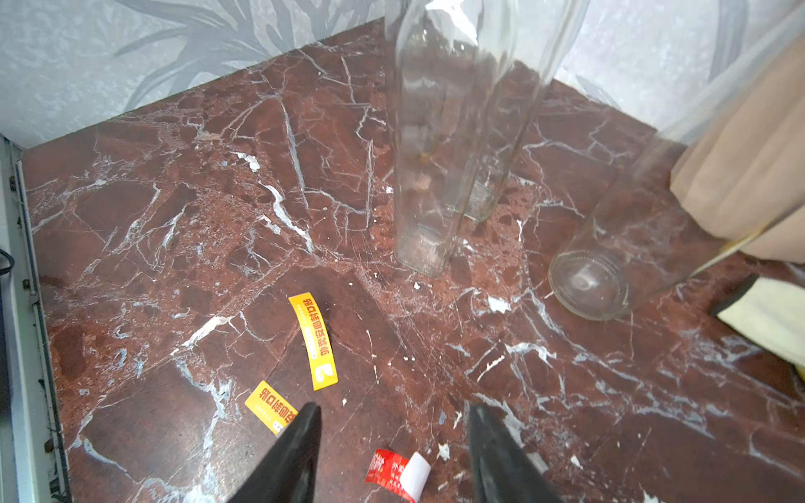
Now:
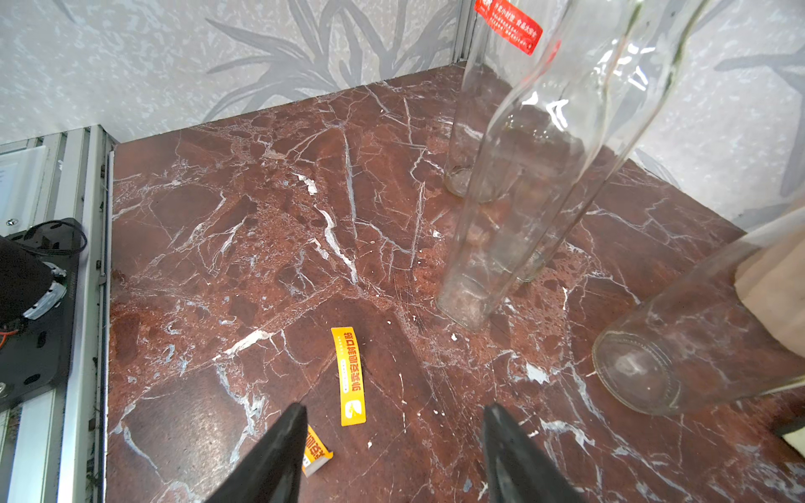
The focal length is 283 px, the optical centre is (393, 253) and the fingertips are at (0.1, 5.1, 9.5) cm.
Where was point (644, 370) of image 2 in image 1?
[597, 282]
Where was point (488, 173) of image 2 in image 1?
[407, 104]
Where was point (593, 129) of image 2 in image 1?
[498, 29]
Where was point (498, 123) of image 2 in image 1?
[405, 45]
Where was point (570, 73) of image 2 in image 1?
out of view
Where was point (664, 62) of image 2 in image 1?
out of view
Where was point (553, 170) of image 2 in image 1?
[466, 85]
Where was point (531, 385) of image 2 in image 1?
[494, 315]
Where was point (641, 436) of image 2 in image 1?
[597, 341]
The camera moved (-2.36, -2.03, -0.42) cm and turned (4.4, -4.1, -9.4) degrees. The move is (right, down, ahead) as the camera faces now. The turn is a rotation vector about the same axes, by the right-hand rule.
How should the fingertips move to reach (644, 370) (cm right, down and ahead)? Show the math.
Same point in image 1: (597, 282)
Lens distortion: small, but non-square pixels can throw off triangulation
Depth ≈ 23.3 cm
Right of the camera ≈ 20.7 cm
Down from the camera ≈ 9.0 cm
From the fingertips = (right, down, depth) - fingertips = (20.7, 9.0, 23.3) - (0.1, 5.1, 9.5) = (20.6, 3.9, 13.8) cm
Between the fingers? no
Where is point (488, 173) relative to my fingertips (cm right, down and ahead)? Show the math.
Same point in image 1: (407, 104)
Lens distortion: small, but non-square pixels can throw off triangulation
Depth ≈ 16.3 cm
Right of the camera ≈ 5.5 cm
Down from the camera ≈ -4.3 cm
From the fingertips = (right, down, depth) - fingertips = (5.5, -4.3, 16.3) - (0.1, 5.1, 9.5) = (5.4, -9.4, 6.8) cm
Between the fingers? no
